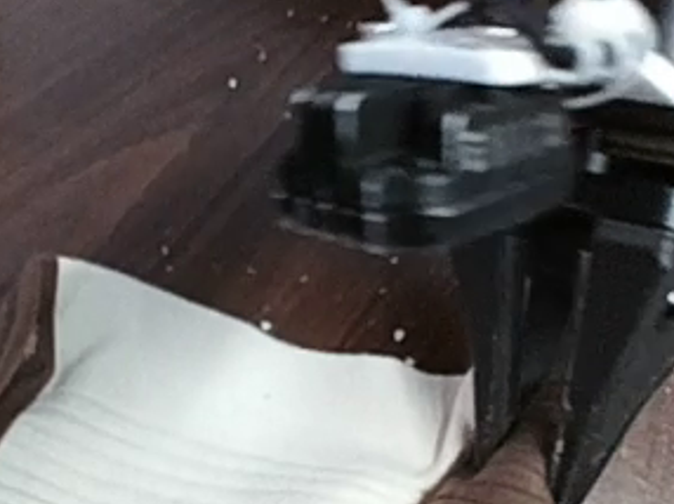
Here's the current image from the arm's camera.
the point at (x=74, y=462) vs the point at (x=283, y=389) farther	the point at (x=283, y=389)
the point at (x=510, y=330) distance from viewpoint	19.5 cm
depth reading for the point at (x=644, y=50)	14.0 cm
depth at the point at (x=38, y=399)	19.5 cm
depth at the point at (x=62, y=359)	20.4 cm
